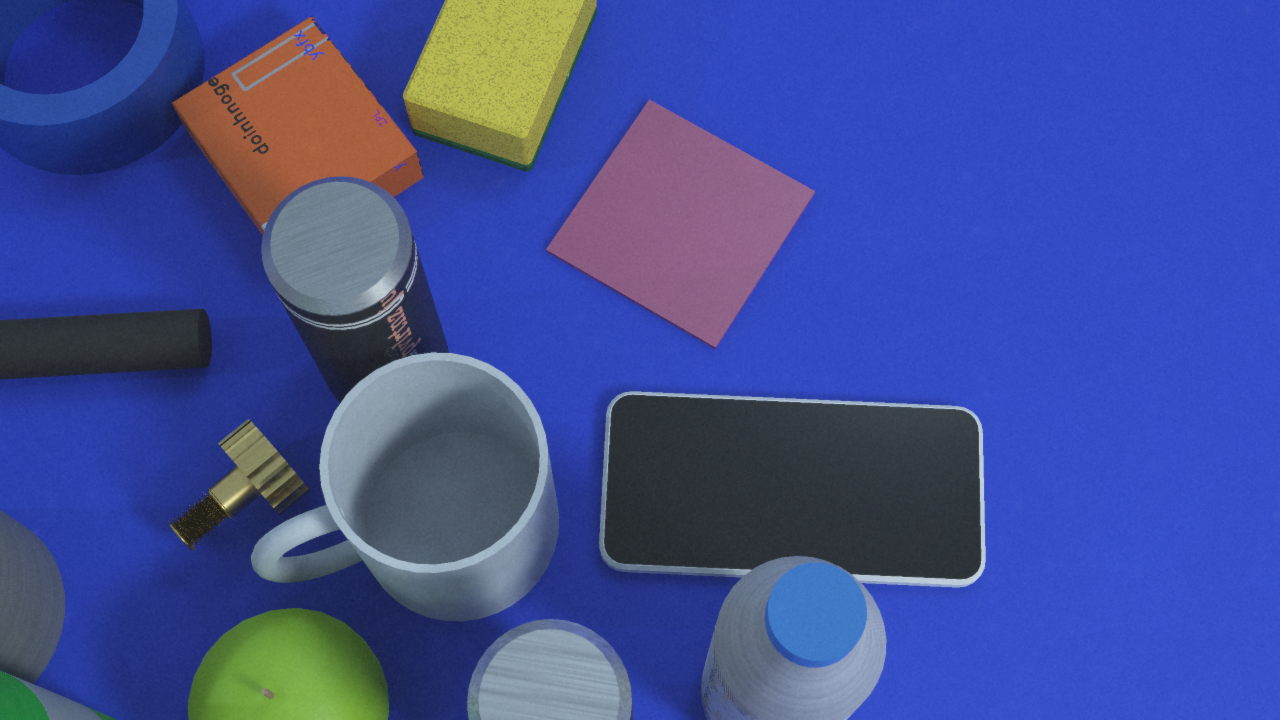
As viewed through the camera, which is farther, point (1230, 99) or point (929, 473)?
point (1230, 99)

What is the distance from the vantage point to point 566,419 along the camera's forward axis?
702 mm

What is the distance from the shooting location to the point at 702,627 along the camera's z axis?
67.3 centimetres

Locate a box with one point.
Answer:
(294, 123)

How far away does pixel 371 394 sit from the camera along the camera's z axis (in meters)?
0.615

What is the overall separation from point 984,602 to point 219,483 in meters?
0.313

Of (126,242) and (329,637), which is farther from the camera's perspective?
(126,242)

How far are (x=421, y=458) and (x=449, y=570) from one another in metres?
0.116

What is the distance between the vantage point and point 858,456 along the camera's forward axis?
0.688 m

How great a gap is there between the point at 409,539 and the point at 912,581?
0.673 feet

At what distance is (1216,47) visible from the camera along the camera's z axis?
2.497 ft

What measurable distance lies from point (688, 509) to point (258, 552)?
0.576ft

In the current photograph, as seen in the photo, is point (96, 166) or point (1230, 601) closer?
point (1230, 601)

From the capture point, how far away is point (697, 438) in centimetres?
69.1

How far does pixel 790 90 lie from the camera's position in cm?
75.3

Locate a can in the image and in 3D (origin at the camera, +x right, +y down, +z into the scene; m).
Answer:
[350,279], at (-0.101, -0.028, 0.578)

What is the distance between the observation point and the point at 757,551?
26.59 inches

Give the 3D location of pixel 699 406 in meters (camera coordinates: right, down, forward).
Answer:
(0.025, 0.019, 0.695)

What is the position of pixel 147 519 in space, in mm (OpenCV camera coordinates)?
(-203, 66, 687)
